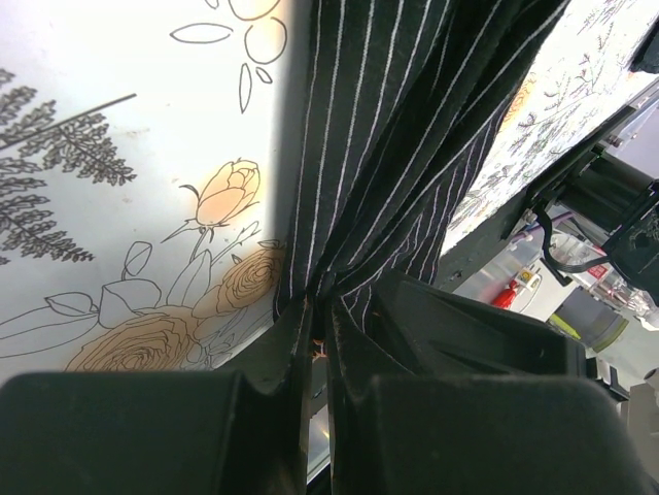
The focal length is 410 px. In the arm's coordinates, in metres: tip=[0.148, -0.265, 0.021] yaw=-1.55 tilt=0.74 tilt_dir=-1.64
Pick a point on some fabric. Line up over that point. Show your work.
Fabric: at (415, 79)
Spot straight below the gripper: (300, 282)
Offset right in the image ≈ 0.032 m
Offset up in the image ≈ 0.075 m
Image right, in the arm's axes = (cos(yaw), sin(yaw)) = (cos(-1.55), sin(-1.55)) = (0.021, -1.000)
Image up, in the arm's axes = (-sin(yaw), cos(yaw)) = (1.000, 0.021)
Move = offset right × image right + offset up × image up = 0.032 × (0.021, -1.000) + 0.075 × (1.000, 0.021) = (0.076, -0.030) m
New position = tip + move = (0.148, -0.265) + (0.076, -0.030) = (0.224, -0.295) m
Length of the move = √(0.076² + (-0.030)²) = 0.082 m
Lined up before the move (within 0.02 m)? 0.082 ≥ 0.02, so no
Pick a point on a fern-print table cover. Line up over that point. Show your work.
Fern-print table cover: at (145, 169)
Spot straight below the gripper: (300, 282)
Offset right in the image ≈ -0.034 m
Offset up in the image ≈ 0.079 m
Image right, in the arm's axes = (cos(yaw), sin(yaw)) = (cos(-1.55), sin(-1.55)) = (0.021, -1.000)
Image up, in the arm's axes = (-sin(yaw), cos(yaw)) = (1.000, 0.021)
Move = offset right × image right + offset up × image up = -0.034 × (0.021, -1.000) + 0.079 × (1.000, 0.021) = (0.078, 0.036) m
New position = tip + move = (0.148, -0.265) + (0.078, 0.036) = (0.226, -0.229) m
Length of the move = √(0.078² + 0.036²) = 0.086 m
Lined up before the move (within 0.02 m)? 0.086 ≥ 0.02, so no
